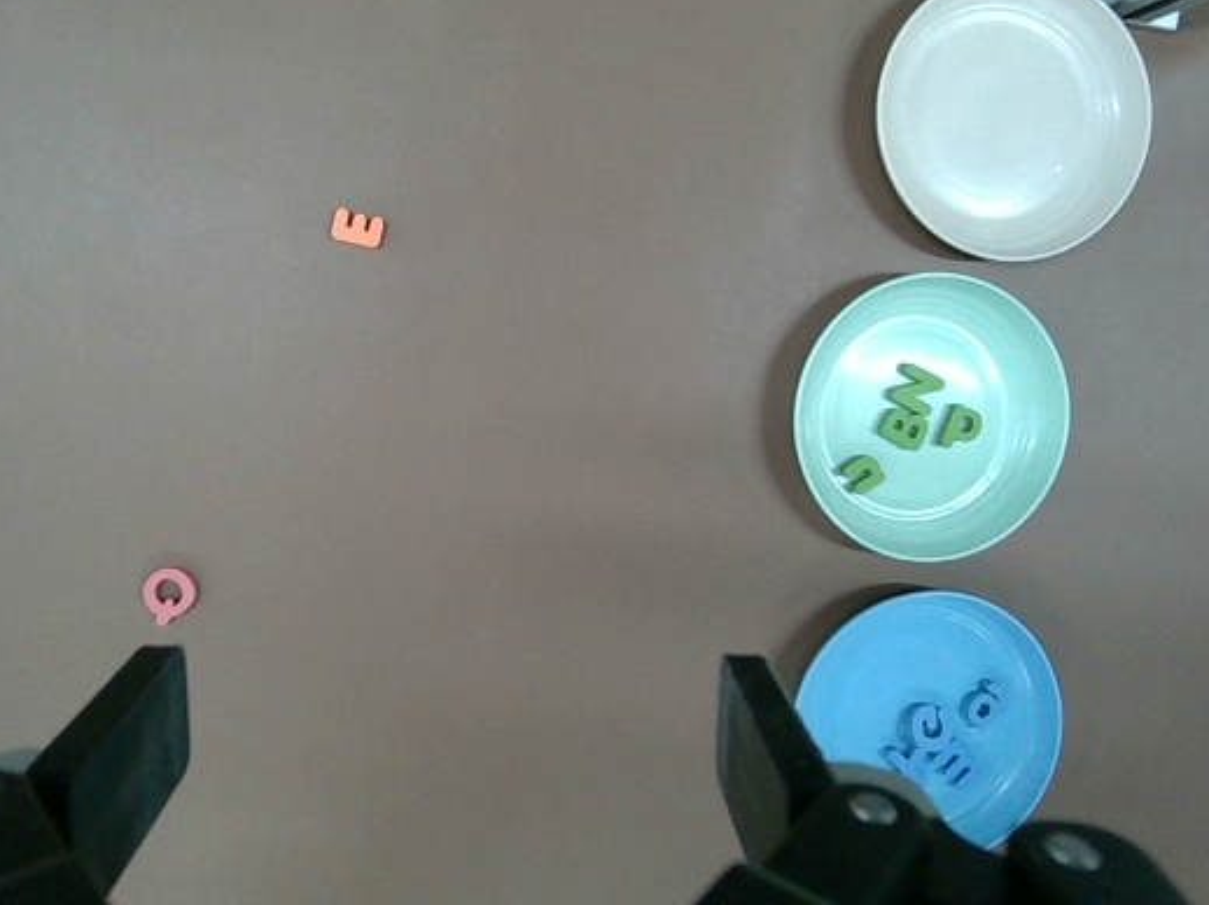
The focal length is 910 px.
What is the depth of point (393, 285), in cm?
60.1
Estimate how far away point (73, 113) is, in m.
0.579
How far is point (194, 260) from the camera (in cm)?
58.9
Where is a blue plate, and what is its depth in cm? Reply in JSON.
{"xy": [932, 689], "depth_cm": 63.8}
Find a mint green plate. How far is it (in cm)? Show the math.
Location: (937, 502)
Edge pixels: (931, 274), (931, 560)
Apparent size = 560 - 274 = 286 px
Actual size ~ 19.8 cm
Depth = focal length * actual size / apparent size = 910 * 19.8 / 286 = 63.0 cm
